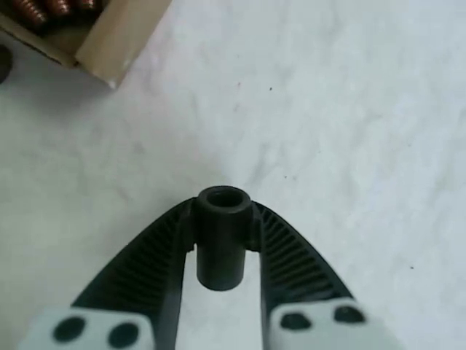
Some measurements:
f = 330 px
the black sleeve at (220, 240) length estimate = 4.2 centimetres
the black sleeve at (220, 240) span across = 2.1 centimetres
